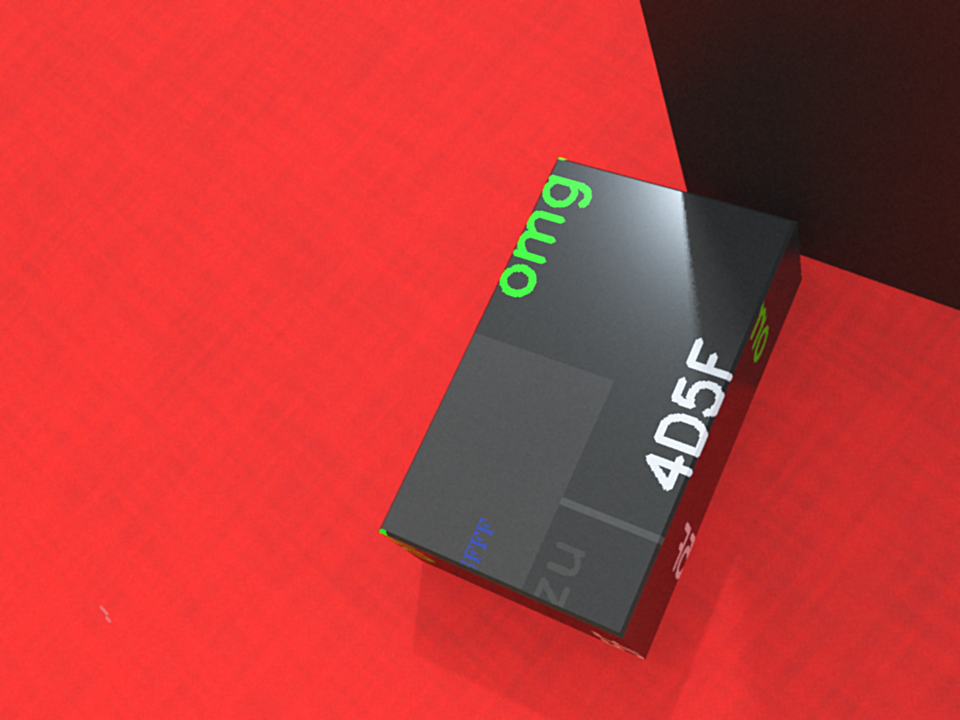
Prompt: How far away does the spot at pixel x=594, y=110 sit from the point where this was shot?
Options: 664 millimeters | 312 millimeters
Response: 312 millimeters

Prompt: What's the range from the camera to the box located at x=600, y=400?
Options: 113 millimeters | 544 millimeters | 248 millimeters
Response: 248 millimeters

Prompt: Is the spot at pixel x=499, y=515 less than 300 millimeters from the camera?
Options: No | Yes
Response: Yes

Prompt: The spot at pixel x=594, y=110 is how far from the spot at pixel x=703, y=265?
Options: 76 millimeters | 10 millimeters | 39 millimeters | 20 millimeters
Response: 76 millimeters

Prompt: Checking: how far is the spot at pixel x=567, y=339 from my camera right now?
Options: 256 millimeters | 389 millimeters
Response: 256 millimeters

Prompt: Range to the spot at pixel x=120, y=261?
Options: 337 millimeters | 216 millimeters
Response: 337 millimeters

